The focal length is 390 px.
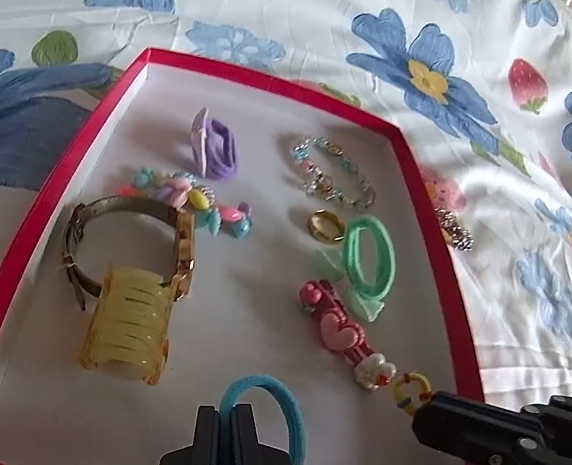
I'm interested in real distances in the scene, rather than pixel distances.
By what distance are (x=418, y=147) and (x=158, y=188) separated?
297 millimetres

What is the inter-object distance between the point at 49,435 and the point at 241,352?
0.279 ft

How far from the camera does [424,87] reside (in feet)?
1.815

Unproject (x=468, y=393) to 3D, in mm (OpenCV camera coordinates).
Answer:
(93, 73, 169)

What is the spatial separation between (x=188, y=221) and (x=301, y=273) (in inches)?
2.61

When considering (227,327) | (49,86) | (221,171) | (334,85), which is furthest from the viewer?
(334,85)

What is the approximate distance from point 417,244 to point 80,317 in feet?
0.662

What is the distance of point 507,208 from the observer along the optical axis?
15.44 inches

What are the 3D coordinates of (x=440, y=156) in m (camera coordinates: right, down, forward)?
(0.168, -0.089, 0.405)

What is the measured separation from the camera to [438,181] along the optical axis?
0.367 meters

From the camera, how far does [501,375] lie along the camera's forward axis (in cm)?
21.2

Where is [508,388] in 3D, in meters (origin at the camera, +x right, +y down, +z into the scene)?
(0.145, 0.088, 0.207)

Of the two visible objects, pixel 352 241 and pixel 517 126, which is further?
pixel 517 126

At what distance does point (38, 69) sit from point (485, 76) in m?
0.693

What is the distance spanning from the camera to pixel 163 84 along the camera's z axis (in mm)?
278

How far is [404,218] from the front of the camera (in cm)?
26.7

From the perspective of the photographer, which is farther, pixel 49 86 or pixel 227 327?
pixel 49 86

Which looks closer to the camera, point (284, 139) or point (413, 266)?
point (413, 266)

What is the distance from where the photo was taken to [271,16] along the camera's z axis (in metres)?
0.475

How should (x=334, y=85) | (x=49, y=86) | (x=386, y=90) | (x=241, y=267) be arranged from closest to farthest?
(x=241, y=267)
(x=49, y=86)
(x=334, y=85)
(x=386, y=90)

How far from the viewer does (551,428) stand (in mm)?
123

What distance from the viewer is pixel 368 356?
0.541 feet

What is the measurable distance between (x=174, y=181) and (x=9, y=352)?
114 millimetres
